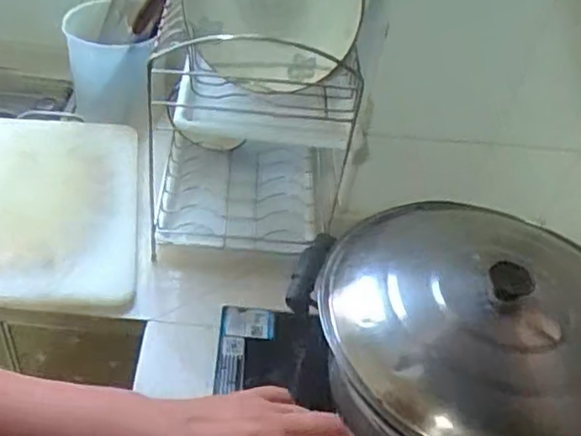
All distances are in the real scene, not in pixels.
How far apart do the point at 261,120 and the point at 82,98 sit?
0.526m

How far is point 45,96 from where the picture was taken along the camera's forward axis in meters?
1.173

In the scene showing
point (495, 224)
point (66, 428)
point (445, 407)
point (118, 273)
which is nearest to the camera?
point (66, 428)

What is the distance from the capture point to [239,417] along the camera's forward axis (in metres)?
0.374

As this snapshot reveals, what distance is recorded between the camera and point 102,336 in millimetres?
821

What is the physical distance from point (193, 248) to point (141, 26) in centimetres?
39.5

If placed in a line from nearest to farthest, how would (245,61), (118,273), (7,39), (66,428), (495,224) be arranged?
(66,428)
(495,224)
(245,61)
(118,273)
(7,39)

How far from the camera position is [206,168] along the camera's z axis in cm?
104.2

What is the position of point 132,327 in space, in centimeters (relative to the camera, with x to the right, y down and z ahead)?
(-20.6, 14.2, 82.5)

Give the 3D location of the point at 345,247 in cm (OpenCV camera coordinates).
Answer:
(5.6, 3.0, 66.5)

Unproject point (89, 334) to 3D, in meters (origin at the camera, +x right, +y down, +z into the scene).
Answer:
(-0.261, 0.151, 0.819)

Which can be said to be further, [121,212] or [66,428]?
[121,212]

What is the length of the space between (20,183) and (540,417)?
0.726 metres

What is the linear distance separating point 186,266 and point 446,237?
38.8cm

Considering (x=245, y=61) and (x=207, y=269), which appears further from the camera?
(x=207, y=269)

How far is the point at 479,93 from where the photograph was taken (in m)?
0.836

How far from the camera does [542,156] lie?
2.879 ft

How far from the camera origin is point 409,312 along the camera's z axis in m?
0.605

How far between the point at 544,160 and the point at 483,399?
458mm

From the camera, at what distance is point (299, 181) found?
0.994 meters

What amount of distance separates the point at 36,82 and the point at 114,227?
45.9cm

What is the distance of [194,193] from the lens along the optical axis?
38.32 inches
